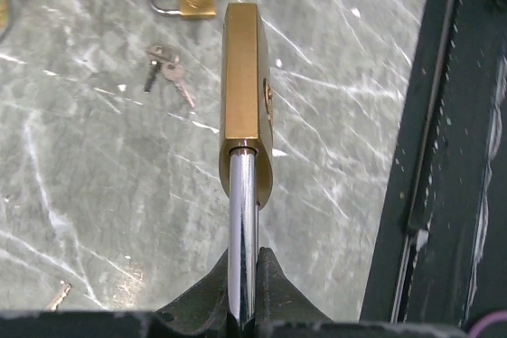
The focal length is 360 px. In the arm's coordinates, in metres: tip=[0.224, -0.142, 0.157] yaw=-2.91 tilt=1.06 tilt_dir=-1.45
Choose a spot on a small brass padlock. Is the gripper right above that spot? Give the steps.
Small brass padlock: pixel (190, 7)
Where the gripper would land: (226, 264)
Error right in the image ≈ -0.041 m
Error up in the image ≈ 0.226 m
Image right, in the arm's axes = (cos(yaw), sin(yaw)) = (cos(-2.91), sin(-2.91)) = (-0.973, -0.230)
Image up, in the arm's axes = (-sin(yaw), cos(yaw)) = (0.230, -0.973)
Move = error right · image right + error up · image up = -0.041 · (-0.973, -0.230) + 0.226 · (0.230, -0.973) = (0.092, -0.210) m
Goal = tip + move = (0.224, -0.142) + (0.092, -0.210) = (0.316, -0.352) m
Length of the move = √(0.092² + (-0.210)²) = 0.229 m
Lined up (within 0.02 m)? 0.229 ≥ 0.02, so no
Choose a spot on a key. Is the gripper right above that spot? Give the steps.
Key: pixel (172, 70)
Where the gripper would land: (226, 264)
Error right in the image ≈ -0.054 m
Error up in the image ≈ 0.167 m
Image right, in the arm's axes = (cos(yaw), sin(yaw)) = (cos(-2.91), sin(-2.91)) = (-0.973, -0.230)
Image up, in the arm's axes = (-sin(yaw), cos(yaw)) = (0.230, -0.973)
Move = error right · image right + error up · image up = -0.054 · (-0.973, -0.230) + 0.167 · (0.230, -0.973) = (0.091, -0.150) m
Goal = tip + move = (0.224, -0.142) + (0.091, -0.150) = (0.315, -0.292) m
Length of the move = √(0.091² + (-0.150)²) = 0.175 m
Lined up (within 0.02 m)? 0.175 ≥ 0.02, so no
